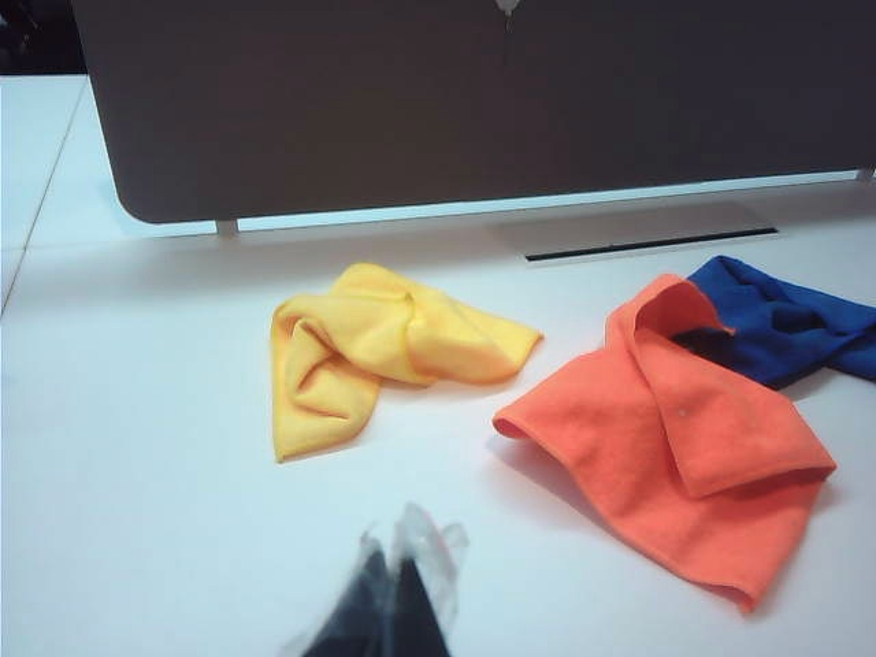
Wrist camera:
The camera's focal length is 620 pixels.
lateral offset of the yellow cloth seen at (381, 325) from the gripper fingers? Give it in cm. A rough figure will do.
=> 5 to the left
Distance from the jaw tips to the yellow cloth seen at (381, 325) along the approach axis? Give it in cm. A rough figure will do. Number only.
=> 39
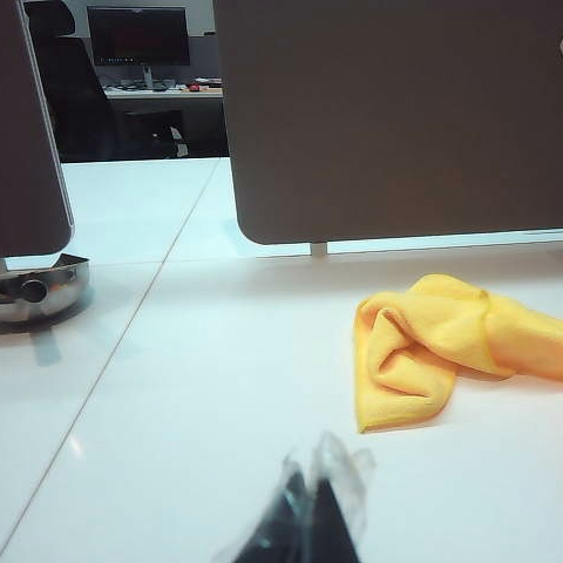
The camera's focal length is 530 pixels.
lateral offset of the yellow cloth seen at (415, 337) from the gripper fingers? Give it in cm. A rough figure will do.
=> 5 to the right
Distance from the jaw tips to the yellow cloth seen at (415, 337) along the approach axis? Give it in cm. A rough figure will do. Number only.
=> 31
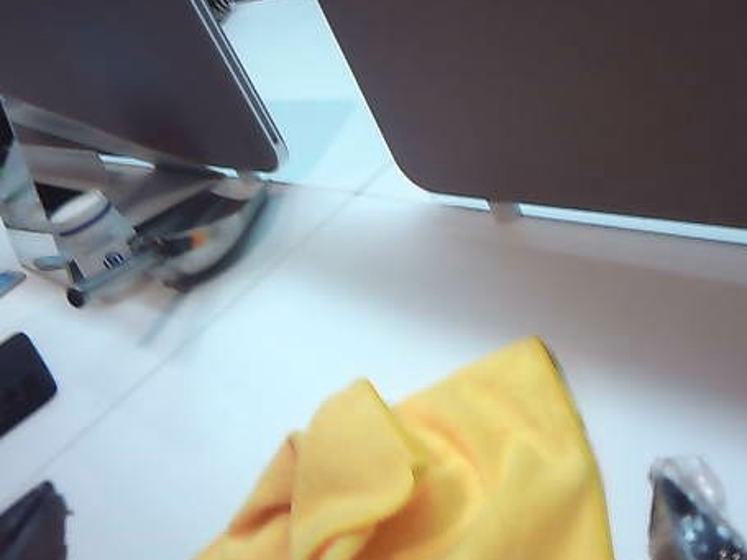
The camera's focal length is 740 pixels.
lateral offset of the yellow cloth seen at (455, 491) from the gripper fingers? Give it in cm. A rough figure will do.
=> 2 to the right
Distance from the jaw tips to the yellow cloth seen at (455, 491) along the approach axis? Give it in cm. A rough figure will do. Number only.
=> 19
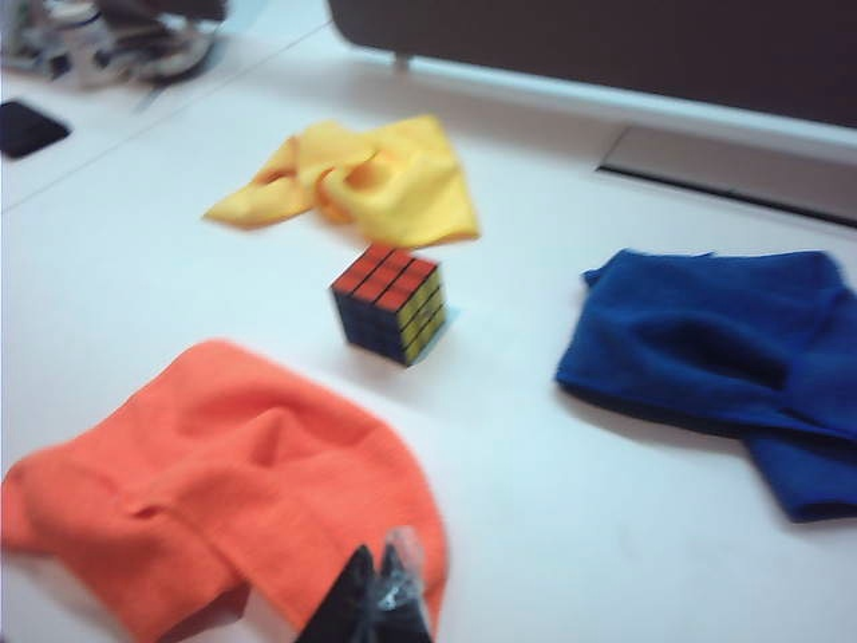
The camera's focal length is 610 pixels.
lateral offset of the dark blue cloth seen at (737, 347) from the gripper fingers? Give it in cm. A rough figure will do.
=> 19 to the right
Distance from the jaw tips to the dark blue cloth seen at (737, 347) along the approach axis? Give it in cm. A rough figure will do. Number only.
=> 25
